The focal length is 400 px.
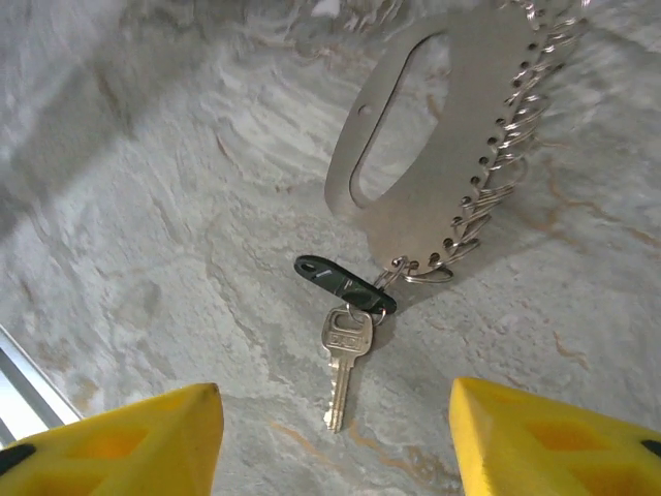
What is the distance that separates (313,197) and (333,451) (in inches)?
4.76

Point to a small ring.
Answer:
(418, 275)

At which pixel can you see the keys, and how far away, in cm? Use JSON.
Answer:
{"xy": [346, 342], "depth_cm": 18.1}

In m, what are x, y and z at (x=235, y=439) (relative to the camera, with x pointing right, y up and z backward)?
(-0.045, -0.090, -0.189)

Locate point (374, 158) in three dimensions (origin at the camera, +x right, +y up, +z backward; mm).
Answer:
(22, 46, -205)

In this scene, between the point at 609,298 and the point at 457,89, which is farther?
the point at 457,89

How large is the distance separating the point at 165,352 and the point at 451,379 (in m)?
0.153

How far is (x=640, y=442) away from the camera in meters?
0.063

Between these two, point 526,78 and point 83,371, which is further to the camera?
point 83,371

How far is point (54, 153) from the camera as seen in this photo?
1.109 feet

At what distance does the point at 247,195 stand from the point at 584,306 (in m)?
0.174

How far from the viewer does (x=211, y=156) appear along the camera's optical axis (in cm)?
25.6

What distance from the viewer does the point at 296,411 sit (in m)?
0.181

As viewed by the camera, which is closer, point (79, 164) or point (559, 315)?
point (559, 315)

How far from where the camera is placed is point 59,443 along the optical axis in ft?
0.217

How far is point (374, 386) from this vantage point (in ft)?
0.560

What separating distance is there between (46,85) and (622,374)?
19.18 inches

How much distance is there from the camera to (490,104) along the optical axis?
0.617ft

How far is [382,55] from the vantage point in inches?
8.81
